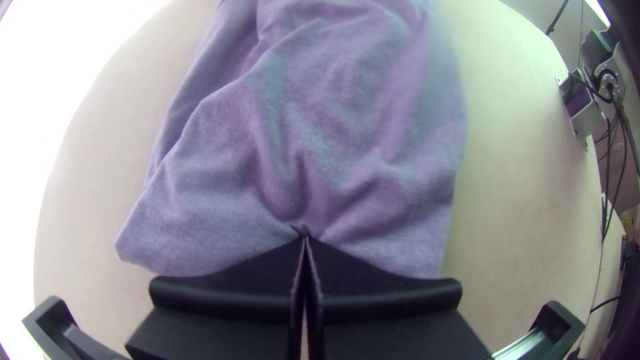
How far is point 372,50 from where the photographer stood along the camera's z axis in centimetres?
10.8

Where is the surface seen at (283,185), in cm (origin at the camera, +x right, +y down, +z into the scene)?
(-0.9, 0.0, 10.1)

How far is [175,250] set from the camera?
0.305 feet

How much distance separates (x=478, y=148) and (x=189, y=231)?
184mm

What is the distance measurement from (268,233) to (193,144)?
0.194 ft

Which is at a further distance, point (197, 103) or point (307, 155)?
point (197, 103)

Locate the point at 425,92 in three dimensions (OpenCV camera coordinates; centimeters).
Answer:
(6.6, -5.0, 10.5)

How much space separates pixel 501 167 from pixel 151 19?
16.46 inches

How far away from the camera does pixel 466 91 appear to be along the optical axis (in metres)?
0.14

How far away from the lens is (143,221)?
3.80 inches

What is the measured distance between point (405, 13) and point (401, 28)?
0.02 metres

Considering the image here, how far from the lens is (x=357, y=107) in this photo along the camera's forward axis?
0.10m

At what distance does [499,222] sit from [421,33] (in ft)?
0.45

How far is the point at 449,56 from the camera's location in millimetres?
111

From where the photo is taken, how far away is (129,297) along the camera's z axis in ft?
0.38

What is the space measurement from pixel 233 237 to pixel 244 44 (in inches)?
5.18

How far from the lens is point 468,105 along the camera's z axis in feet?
0.45

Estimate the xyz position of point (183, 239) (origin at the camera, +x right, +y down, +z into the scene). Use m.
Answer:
(-0.056, 0.026, 0.094)

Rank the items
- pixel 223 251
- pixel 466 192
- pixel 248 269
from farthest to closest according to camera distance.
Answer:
pixel 466 192 > pixel 223 251 > pixel 248 269

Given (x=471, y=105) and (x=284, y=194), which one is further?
(x=471, y=105)

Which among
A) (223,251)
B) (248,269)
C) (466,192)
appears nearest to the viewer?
(248,269)

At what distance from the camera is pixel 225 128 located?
0.11m

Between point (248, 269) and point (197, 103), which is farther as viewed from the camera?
point (197, 103)
